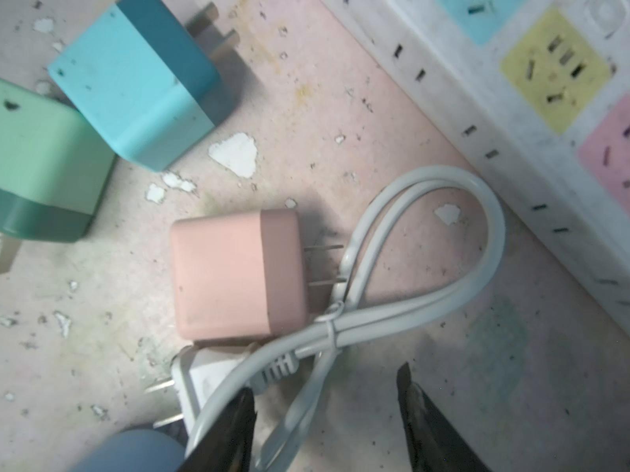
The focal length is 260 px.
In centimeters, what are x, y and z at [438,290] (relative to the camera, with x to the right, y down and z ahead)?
(5.8, 2.4, 12.3)

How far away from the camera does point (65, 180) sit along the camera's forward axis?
0.324 feet

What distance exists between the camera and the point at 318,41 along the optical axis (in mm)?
126

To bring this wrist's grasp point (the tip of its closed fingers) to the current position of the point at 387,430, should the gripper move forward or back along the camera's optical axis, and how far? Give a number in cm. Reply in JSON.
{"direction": "forward", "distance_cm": 2.4}

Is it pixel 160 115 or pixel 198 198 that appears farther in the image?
pixel 198 198

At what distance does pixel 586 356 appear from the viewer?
125mm

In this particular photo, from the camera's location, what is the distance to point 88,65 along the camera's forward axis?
97 millimetres

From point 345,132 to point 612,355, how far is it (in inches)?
6.58

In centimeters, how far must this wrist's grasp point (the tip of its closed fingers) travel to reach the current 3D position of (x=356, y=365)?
2.9

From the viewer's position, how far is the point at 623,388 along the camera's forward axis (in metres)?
0.125

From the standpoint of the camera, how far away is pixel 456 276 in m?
0.124

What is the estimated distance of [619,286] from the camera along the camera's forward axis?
0.107 metres

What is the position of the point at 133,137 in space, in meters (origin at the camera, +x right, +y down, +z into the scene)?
(-0.064, -0.032, 0.097)

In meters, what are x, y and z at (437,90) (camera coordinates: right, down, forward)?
(0.050, -0.055, 0.109)

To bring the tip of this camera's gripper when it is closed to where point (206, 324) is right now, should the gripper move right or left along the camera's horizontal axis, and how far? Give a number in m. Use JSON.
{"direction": "left", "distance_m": 0.042}

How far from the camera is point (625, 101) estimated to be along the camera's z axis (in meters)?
0.101

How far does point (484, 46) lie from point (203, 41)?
0.383 feet

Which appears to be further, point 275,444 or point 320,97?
point 320,97

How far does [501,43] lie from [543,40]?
1.7 centimetres

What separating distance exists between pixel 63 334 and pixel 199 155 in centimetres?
8.9

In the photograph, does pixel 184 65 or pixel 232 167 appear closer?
pixel 184 65

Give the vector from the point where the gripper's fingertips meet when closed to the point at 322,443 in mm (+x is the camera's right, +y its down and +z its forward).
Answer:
(0, 33, 22)

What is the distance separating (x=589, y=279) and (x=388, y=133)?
11.1 centimetres

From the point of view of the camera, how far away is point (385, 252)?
12.2 centimetres

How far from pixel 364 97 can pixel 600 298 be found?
0.141 metres
